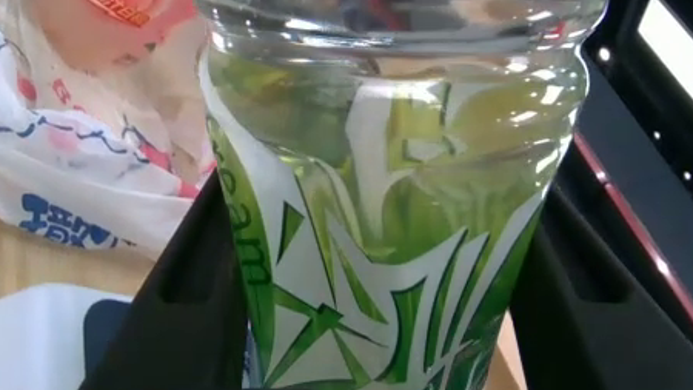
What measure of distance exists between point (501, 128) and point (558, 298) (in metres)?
0.030

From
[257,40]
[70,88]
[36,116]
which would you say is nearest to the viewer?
[257,40]

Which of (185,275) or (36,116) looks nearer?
(185,275)

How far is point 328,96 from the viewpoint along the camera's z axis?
0.070m

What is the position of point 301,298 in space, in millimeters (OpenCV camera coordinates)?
(-8, 17, 84)

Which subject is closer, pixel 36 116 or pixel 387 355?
pixel 387 355

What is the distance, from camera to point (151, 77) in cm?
40.4

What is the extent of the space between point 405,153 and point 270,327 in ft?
0.133

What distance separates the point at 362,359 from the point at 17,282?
0.619 ft

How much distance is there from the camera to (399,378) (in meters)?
0.089

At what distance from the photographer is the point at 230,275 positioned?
8.7 centimetres

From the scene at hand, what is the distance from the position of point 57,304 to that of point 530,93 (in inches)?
5.80

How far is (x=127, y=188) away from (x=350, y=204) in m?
0.187

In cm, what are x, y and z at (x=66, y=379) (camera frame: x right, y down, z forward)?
(-7.9, 5.2, 14.1)

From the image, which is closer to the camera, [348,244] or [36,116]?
[348,244]

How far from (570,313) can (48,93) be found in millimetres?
305

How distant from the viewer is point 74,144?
20.7 centimetres

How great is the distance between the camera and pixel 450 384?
9.5 centimetres

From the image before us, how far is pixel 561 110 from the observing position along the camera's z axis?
7.7cm

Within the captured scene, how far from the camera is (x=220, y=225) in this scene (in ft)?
0.323

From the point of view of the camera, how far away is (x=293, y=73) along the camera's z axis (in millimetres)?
71

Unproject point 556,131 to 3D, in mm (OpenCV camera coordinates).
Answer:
(32, -10, 78)

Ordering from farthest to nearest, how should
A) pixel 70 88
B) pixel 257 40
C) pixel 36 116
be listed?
pixel 70 88 → pixel 36 116 → pixel 257 40
